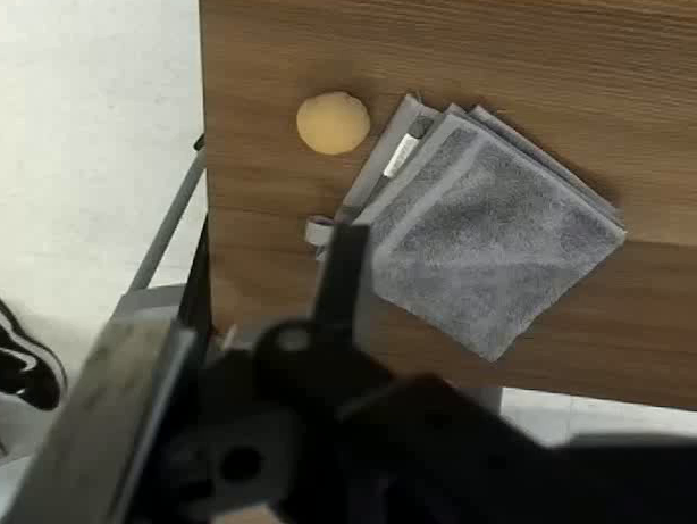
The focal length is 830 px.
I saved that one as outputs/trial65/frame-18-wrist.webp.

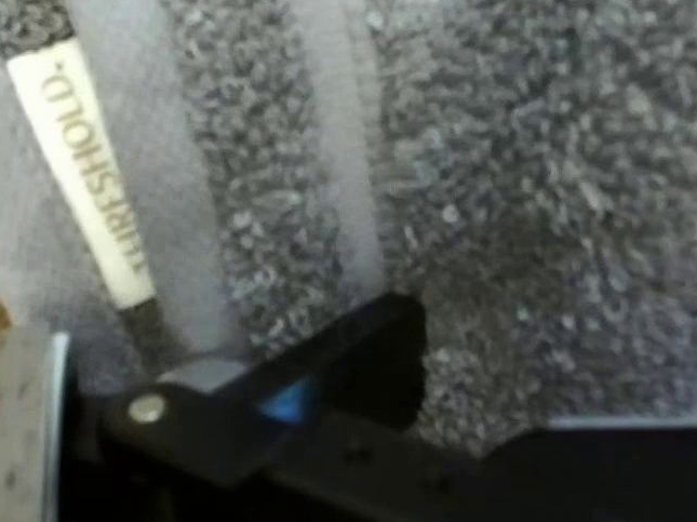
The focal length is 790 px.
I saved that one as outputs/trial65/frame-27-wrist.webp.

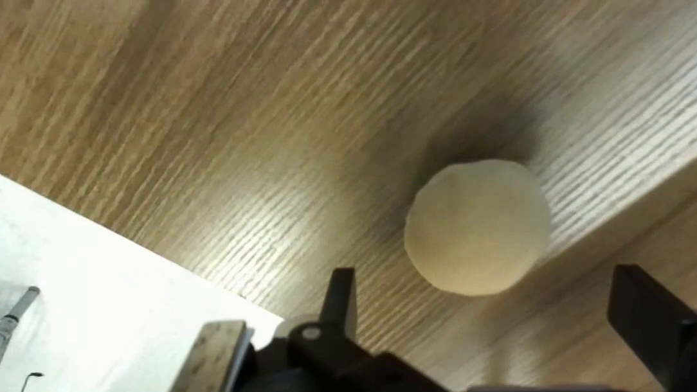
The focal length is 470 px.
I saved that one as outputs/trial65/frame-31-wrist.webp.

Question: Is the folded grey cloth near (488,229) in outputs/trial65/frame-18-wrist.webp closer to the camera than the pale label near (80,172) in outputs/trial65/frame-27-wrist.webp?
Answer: No

